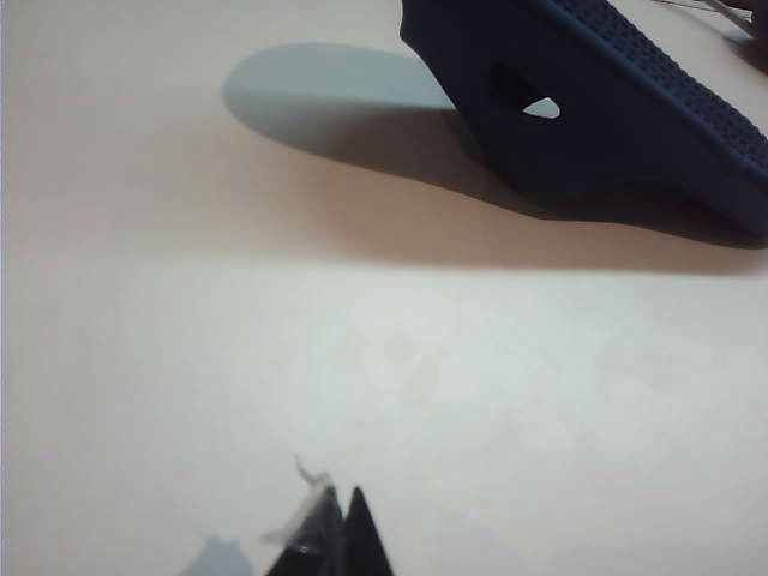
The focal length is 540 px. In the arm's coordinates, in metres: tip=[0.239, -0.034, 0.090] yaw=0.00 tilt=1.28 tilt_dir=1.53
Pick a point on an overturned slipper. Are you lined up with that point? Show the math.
Overturned slipper: at (612, 108)
Where the gripper would land, going straight down: below the picture
Offset right in the picture ≈ 0.094 m
Offset up in the picture ≈ 0.169 m
Picture right, in the arm's axes = (cos(yaw), sin(yaw)) = (cos(0.00), sin(0.00)) = (1.000, 0.000)
Picture up, in the arm's axes = (-sin(yaw), cos(yaw)) = (0.000, 1.000)
Move = offset right * picture right + offset up * picture up = 0.094 * (1.000, 0.000) + 0.169 * (0.000, 1.000) = (0.094, 0.169) m
New position = tip + move = (0.239, -0.034) + (0.094, 0.169) = (0.333, 0.135) m
Length of the move = sqrt(0.094^2 + 0.169^2) = 0.193 m
Lined up (within 0.02 m)? 0.193 >= 0.02, so no
